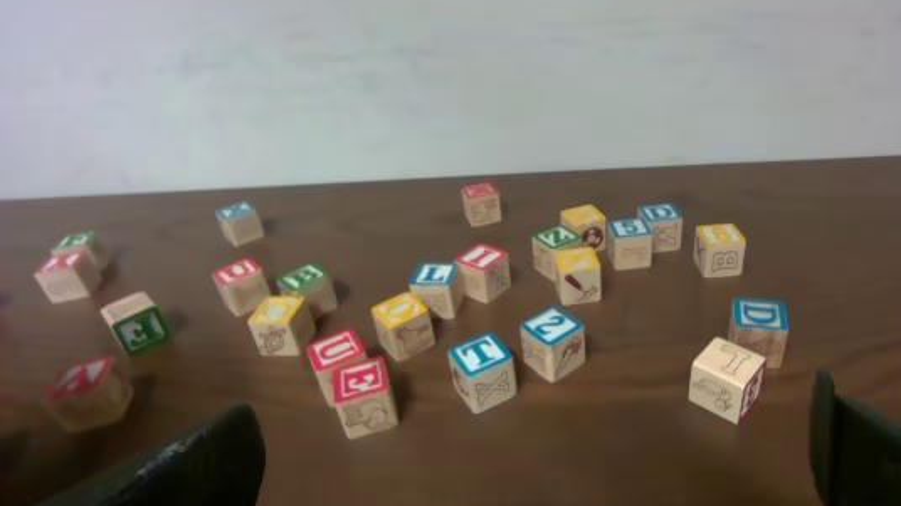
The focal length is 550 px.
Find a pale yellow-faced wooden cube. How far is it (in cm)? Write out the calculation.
Position in the image: (281, 321)
Edges: (281, 296), (281, 355)
Apparent span = 355 - 296 = 59 px
Actual span ≈ 4.1 cm
Distance = focal length × actual span / apparent span = 550 × 4.1 / 59 = 38.2 cm
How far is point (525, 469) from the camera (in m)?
0.29
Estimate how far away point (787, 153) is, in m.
0.61
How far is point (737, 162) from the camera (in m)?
0.61
